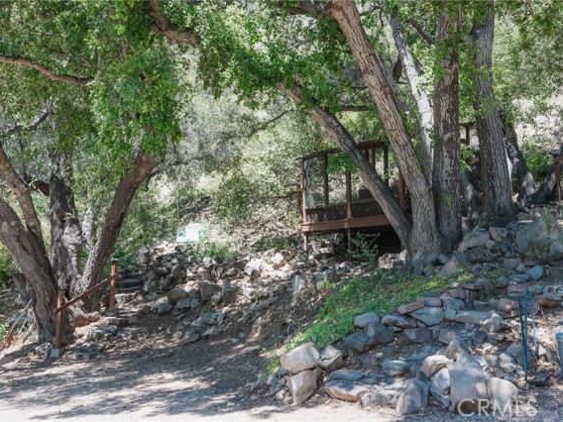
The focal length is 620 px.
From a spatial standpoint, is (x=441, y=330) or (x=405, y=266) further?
(x=405, y=266)

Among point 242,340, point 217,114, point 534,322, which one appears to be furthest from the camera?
point 217,114

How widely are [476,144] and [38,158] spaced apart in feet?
39.2

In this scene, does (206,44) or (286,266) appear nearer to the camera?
(206,44)

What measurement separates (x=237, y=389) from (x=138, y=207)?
1173 centimetres

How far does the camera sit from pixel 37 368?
11427 millimetres

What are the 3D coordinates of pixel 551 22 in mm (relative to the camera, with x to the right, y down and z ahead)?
(4200, -2936, 9695)

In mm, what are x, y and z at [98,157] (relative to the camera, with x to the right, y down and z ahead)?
(-3275, -967, 11061)

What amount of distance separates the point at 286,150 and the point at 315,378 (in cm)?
987

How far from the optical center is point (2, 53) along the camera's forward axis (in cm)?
1051

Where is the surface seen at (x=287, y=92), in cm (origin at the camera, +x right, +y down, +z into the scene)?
(11, -199, 1039)

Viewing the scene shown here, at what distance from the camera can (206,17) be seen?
9697 mm

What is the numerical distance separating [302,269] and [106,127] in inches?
270

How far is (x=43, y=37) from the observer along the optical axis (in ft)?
36.5

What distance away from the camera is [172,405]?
7655 mm

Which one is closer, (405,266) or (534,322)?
(534,322)

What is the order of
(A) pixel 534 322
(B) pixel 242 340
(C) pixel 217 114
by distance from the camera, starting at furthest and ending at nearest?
(C) pixel 217 114 > (B) pixel 242 340 > (A) pixel 534 322

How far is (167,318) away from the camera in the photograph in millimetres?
14147

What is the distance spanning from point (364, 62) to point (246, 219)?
7.92 m

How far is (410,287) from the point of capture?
30.5ft

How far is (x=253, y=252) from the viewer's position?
16445mm

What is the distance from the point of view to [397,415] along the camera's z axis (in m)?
6.11

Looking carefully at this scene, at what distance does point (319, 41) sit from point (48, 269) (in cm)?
726
